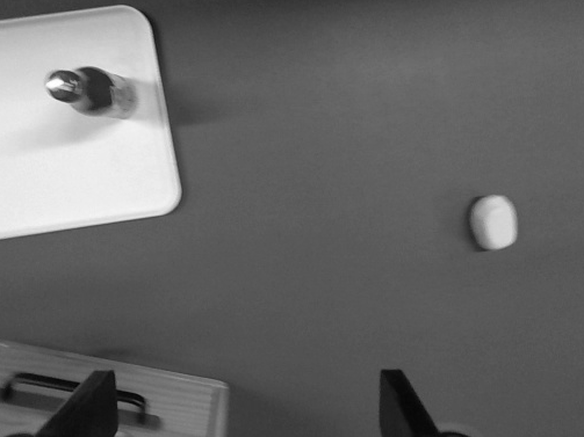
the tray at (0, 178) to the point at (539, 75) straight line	742mm.
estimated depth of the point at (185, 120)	585mm.
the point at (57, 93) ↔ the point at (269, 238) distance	330mm.
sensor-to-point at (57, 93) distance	393mm.
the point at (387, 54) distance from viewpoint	601mm.
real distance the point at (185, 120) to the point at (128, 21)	137mm.
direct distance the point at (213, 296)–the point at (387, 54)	408mm.
